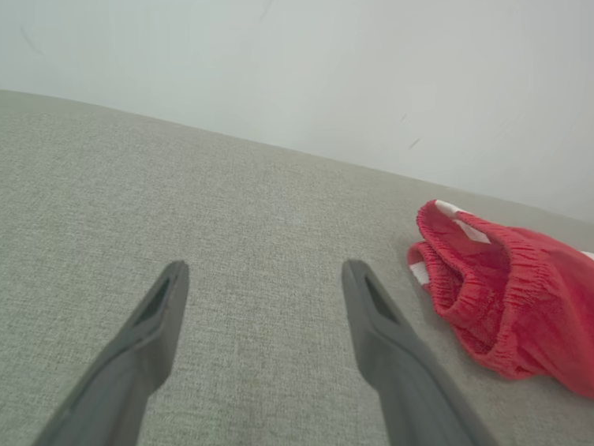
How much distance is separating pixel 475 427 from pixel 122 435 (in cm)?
6.1

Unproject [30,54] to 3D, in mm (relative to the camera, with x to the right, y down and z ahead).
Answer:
(-381, -244, 524)

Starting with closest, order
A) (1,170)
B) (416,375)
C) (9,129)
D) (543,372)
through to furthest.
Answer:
1. (416,375)
2. (543,372)
3. (1,170)
4. (9,129)

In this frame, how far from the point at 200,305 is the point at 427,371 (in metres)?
0.154

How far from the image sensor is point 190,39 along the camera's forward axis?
0.546 m

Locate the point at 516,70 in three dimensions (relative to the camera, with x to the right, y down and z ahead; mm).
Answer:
(325, -225, 606)

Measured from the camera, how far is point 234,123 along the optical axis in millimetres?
606

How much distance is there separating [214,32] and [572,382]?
55.7 centimetres

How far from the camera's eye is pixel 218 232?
25.8 cm

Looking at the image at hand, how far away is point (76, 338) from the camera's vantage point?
0.547ft

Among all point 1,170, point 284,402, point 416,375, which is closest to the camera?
point 416,375

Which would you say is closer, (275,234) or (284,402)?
(284,402)

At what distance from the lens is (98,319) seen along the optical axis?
0.584ft

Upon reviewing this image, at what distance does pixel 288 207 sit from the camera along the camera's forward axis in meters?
0.311

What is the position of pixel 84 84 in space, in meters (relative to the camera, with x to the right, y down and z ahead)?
(-0.314, -0.207, 0.551)

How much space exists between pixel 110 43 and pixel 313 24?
11.27 inches

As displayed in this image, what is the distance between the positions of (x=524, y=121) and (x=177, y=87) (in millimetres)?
547

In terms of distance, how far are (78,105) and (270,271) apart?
311 millimetres

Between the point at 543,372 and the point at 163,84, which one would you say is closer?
the point at 543,372

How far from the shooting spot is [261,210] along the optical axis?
295mm

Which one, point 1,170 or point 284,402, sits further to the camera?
point 1,170

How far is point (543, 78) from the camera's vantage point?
61.5 cm

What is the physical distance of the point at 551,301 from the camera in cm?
20.9
